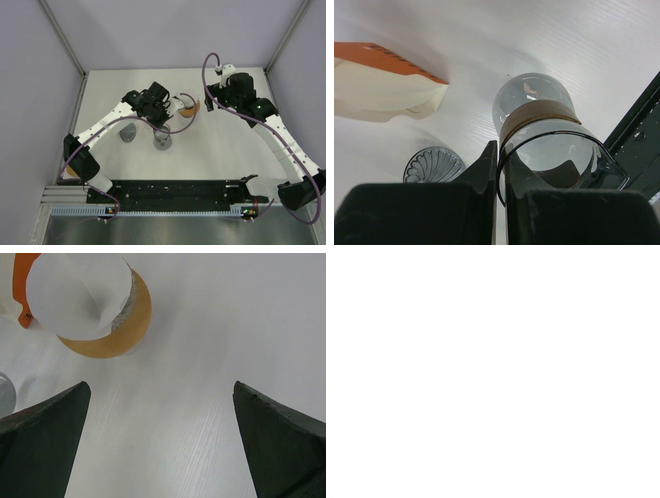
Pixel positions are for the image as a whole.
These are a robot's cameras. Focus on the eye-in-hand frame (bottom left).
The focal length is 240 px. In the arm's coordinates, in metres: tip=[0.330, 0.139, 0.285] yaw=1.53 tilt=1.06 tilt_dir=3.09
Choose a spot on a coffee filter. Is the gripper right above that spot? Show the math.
Coffee filter: pixel (78, 288)
Where the gripper would land: (160, 395)
Error right in the picture: about -0.090 m
Error up in the picture: about 0.111 m
Picture right, in the arm's axes = (cos(yaw), sin(yaw)) = (cos(1.53), sin(1.53)) = (0.041, 0.999)
Picture up, in the arm's axes = (-sin(yaw), cos(yaw)) = (-0.999, 0.041)
Move = error right * picture right + error up * picture up = -0.090 * (0.041, 0.999) + 0.111 * (-0.999, 0.041) = (-0.115, -0.085) m
New position = tip + move = (0.330, 0.139) + (-0.115, -0.085) = (0.215, 0.054) m
Distance to move = sqrt((-0.115)^2 + (-0.085)^2) = 0.143 m
Lined up (within 0.02 m)? 0.143 >= 0.02, so no
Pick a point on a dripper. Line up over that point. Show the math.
Dripper: pixel (127, 328)
Where the gripper would land: (160, 395)
Error right in the picture: about -0.038 m
Error up in the picture: about 0.074 m
Picture right, in the arm's axes = (cos(yaw), sin(yaw)) = (cos(1.53), sin(1.53)) = (0.041, 0.999)
Picture up, in the arm's axes = (-sin(yaw), cos(yaw)) = (-0.999, 0.041)
Move = error right * picture right + error up * picture up = -0.038 * (0.041, 0.999) + 0.074 * (-0.999, 0.041) = (-0.075, -0.035) m
New position = tip + move = (0.330, 0.139) + (-0.075, -0.035) = (0.255, 0.104) m
Distance to move = sqrt((-0.075)^2 + (-0.035)^2) = 0.083 m
Lined up before the move (within 0.02 m)? 0.083 >= 0.02, so no
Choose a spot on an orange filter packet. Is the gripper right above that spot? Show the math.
Orange filter packet: pixel (23, 271)
Where the gripper would land: (160, 395)
Error right in the picture: about -0.195 m
Error up in the picture: about 0.170 m
Picture right, in the arm's axes = (cos(yaw), sin(yaw)) = (cos(1.53), sin(1.53)) = (0.041, 0.999)
Picture up, in the arm's axes = (-sin(yaw), cos(yaw)) = (-0.999, 0.041)
Move = error right * picture right + error up * picture up = -0.195 * (0.041, 0.999) + 0.170 * (-0.999, 0.041) = (-0.178, -0.188) m
New position = tip + move = (0.330, 0.139) + (-0.178, -0.188) = (0.152, -0.049) m
Distance to move = sqrt((-0.178)^2 + (-0.188)^2) = 0.259 m
Lined up (within 0.02 m)? 0.259 >= 0.02, so no
